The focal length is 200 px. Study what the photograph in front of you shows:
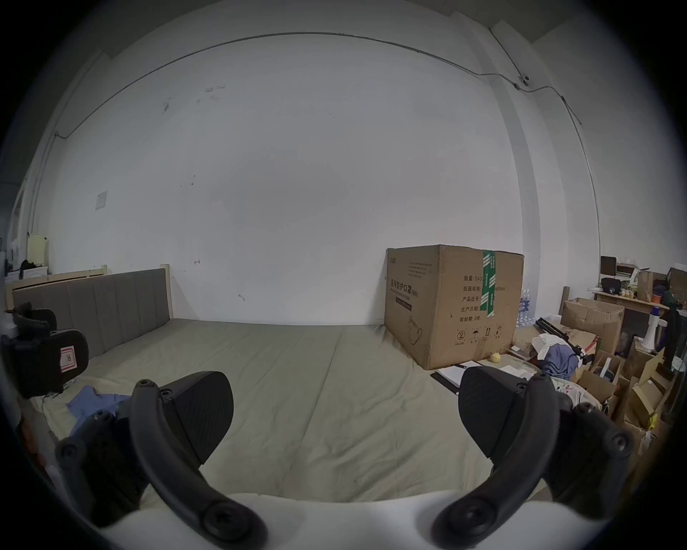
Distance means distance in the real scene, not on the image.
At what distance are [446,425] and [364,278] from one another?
96.5cm

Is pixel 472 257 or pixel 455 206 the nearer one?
pixel 472 257

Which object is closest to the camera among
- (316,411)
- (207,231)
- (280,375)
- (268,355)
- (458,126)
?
(316,411)

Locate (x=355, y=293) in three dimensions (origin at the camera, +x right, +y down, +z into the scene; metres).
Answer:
(0.076, 0.113, 1.277)

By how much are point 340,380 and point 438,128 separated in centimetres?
181.9

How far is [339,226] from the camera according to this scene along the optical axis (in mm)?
1227

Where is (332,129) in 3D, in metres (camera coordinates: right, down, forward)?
(-0.071, -0.987, 1.154)

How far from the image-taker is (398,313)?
3.467 ft

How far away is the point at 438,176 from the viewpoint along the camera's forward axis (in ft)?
4.177

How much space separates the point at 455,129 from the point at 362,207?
1.147 m

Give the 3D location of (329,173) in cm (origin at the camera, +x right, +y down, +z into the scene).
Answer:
(-8.7, -64.7, 118.4)

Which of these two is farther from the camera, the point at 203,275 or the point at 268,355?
the point at 203,275

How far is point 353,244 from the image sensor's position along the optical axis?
49.11 inches

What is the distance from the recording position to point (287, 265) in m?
1.207

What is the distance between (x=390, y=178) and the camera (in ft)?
4.047

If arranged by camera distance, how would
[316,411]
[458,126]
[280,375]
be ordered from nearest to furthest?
1. [316,411]
2. [280,375]
3. [458,126]

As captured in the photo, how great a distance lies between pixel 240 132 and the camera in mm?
1071

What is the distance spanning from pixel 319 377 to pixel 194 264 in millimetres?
1098

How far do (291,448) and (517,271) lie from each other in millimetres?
1089

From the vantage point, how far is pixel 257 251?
1.175m

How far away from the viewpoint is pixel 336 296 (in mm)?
1263

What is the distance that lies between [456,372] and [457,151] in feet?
5.186

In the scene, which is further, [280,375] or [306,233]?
[306,233]
